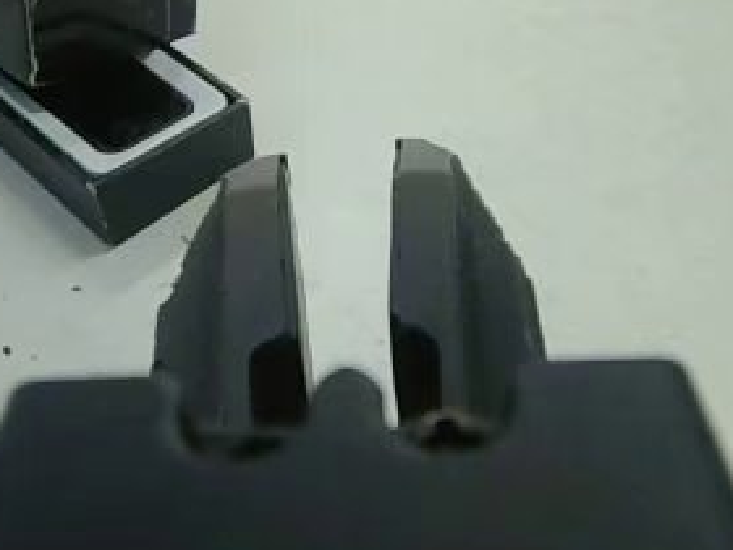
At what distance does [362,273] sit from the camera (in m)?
0.195

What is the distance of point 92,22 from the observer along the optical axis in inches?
7.73

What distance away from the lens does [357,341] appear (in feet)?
0.600

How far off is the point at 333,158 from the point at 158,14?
6.3cm

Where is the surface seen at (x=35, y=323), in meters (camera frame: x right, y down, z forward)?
(-0.077, 0.011, 0.183)

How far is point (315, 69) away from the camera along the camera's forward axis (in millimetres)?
247

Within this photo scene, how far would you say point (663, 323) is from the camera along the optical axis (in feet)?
0.615

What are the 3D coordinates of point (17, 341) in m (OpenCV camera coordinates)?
(-0.080, 0.015, 0.180)

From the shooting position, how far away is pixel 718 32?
26.3 cm

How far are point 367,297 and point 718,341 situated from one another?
3.27 inches

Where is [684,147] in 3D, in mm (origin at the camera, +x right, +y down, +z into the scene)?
(94, -37, 226)

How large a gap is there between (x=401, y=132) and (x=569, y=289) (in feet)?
0.230

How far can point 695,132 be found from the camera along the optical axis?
0.231m

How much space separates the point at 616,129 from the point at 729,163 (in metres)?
0.033

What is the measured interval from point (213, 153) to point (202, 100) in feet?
0.046

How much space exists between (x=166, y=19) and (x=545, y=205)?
0.117m

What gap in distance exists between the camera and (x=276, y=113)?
0.762 ft

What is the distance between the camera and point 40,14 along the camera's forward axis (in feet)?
0.605
